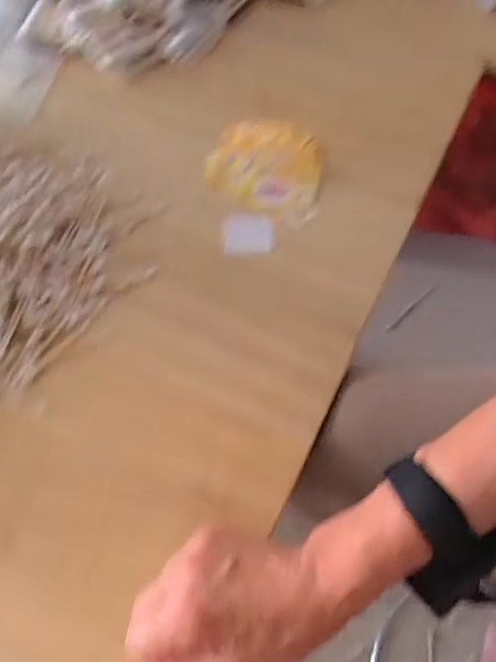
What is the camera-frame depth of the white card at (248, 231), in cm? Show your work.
Opposite edges: (221, 234), (275, 234)
Actual size parallel to the image plane ≈ 4.7 cm
Apparent size = 275 - 221 = 54 px
Focal length ≈ 620 px
Depth = focal length * actual size / apparent size = 620 * 4.7 / 54 = 54.0 cm
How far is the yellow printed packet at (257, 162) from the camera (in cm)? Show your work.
Opposite edges: (204, 166), (324, 166)
Actual size parallel to the image plane ≈ 11.5 cm
Apparent size = 324 - 204 = 120 px
Depth = focal length * actual size / apparent size = 620 * 11.5 / 120 = 59.4 cm
